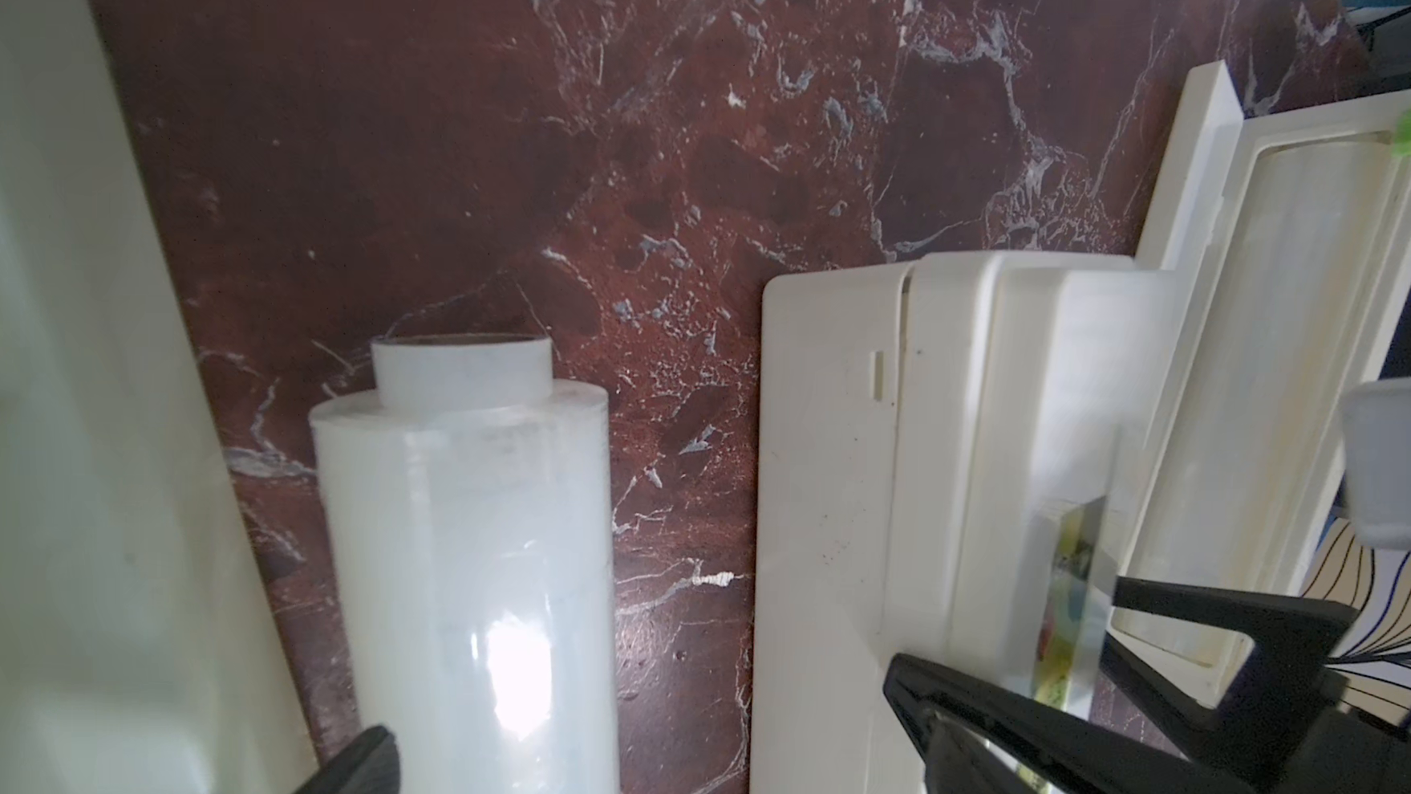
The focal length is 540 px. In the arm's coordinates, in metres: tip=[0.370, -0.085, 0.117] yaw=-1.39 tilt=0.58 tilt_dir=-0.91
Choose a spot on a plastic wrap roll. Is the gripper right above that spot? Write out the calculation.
Plastic wrap roll: at (466, 458)
Spot straight below the gripper: (575, 635)
Error right in the image ≈ -0.022 m
Error up in the image ≈ 0.044 m
Image right, in the arm's axes = (cos(yaw), sin(yaw)) = (cos(-1.39), sin(-1.39)) = (0.180, -0.984)
Image up, in the arm's axes = (-sin(yaw), cos(yaw)) = (0.984, 0.180)
Move = error right * image right + error up * image up = -0.022 * (0.180, -0.984) + 0.044 * (0.984, 0.180) = (0.039, 0.030) m
Goal = tip + move = (0.370, -0.085) + (0.039, 0.030) = (0.409, -0.055) m
Length of the move = sqrt(0.039^2 + 0.030^2) = 0.049 m
Lined up (within 0.02 m)? 0.049 >= 0.02, so no
